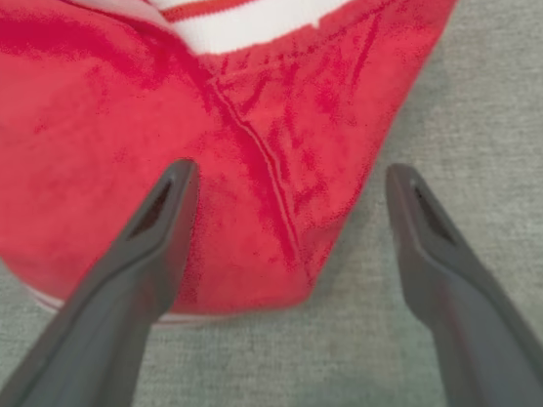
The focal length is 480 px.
Is the spot at (62, 148) less than 0.2 m away from where the picture was taken? Reply YES or NO.
YES.

nearer the camera? the spot at (109, 362) or the spot at (160, 74)
Tell me briefly.
The spot at (109, 362).

depth from camera for the spot at (388, 346)
[meters] Tell me briefly.
Maybe 0.123 m.

Along the viewing direction, how far away is the spot at (369, 337) (meters)? Tell me briefly.
It's 0.125 m away.

Depth reading at the spot at (499, 240) (meters)? Tell me briefly.
I'd estimate 0.125 m.

